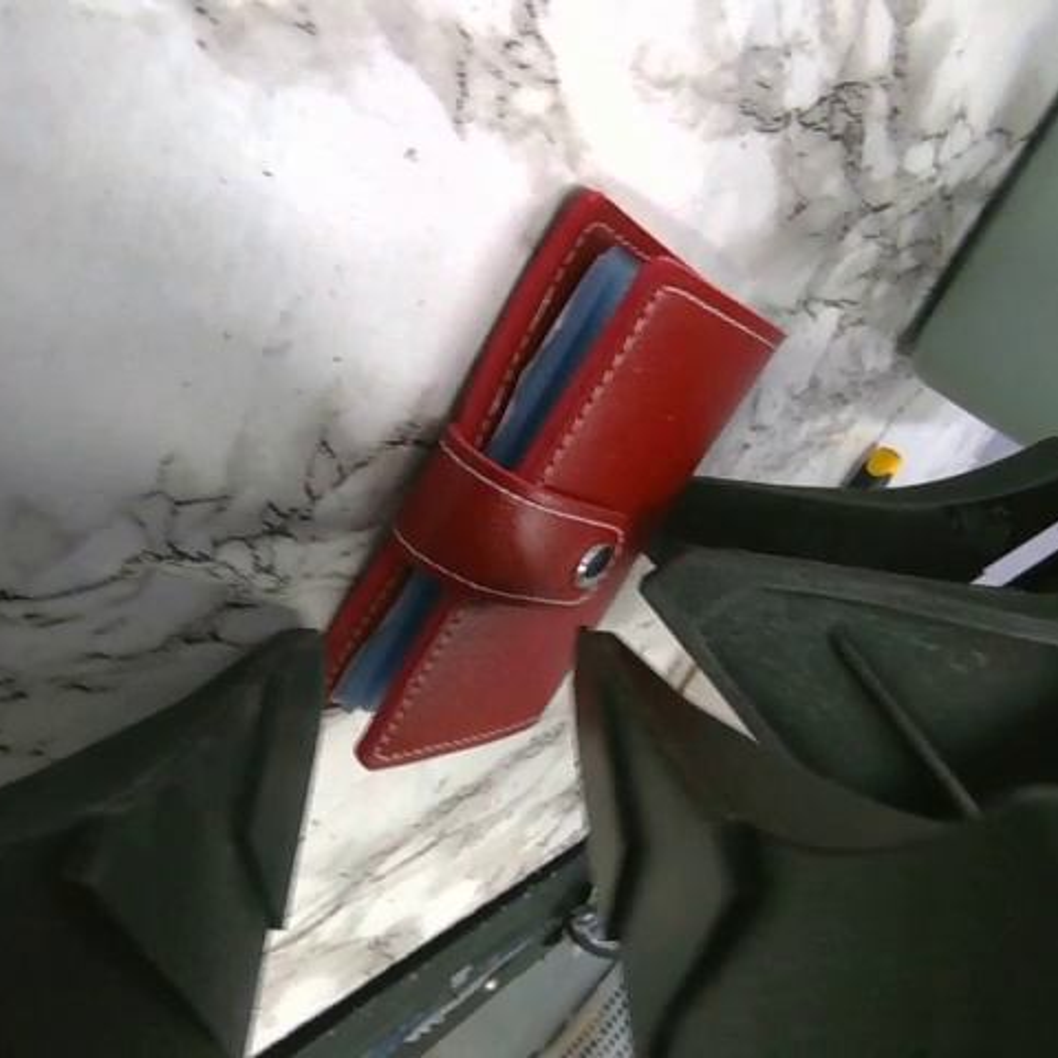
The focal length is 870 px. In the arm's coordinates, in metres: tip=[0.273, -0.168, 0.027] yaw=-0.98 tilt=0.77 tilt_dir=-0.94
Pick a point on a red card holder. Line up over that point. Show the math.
Red card holder: pixel (530, 549)
Going straight down, the gripper lands at: (432, 640)
Offset right in the image ≈ 0.018 m
Offset up in the image ≈ 0.014 m
Image right, in the arm's axes = (cos(yaw), sin(yaw)) = (cos(-0.98), sin(-0.98)) = (0.557, -0.830)
Image up, in the arm's axes = (-sin(yaw), cos(yaw)) = (0.830, 0.557)
Move = offset right * image right + offset up * image up = 0.018 * (0.557, -0.830) + 0.014 * (0.830, 0.557) = (0.022, -0.007) m
Goal = tip + move = (0.273, -0.168) + (0.022, -0.007) = (0.295, -0.175) m
Distance to move = sqrt(0.022^2 + (-0.007)^2) = 0.023 m
Lined up before moving (within 0.02 m)? 0.023 >= 0.02, so no
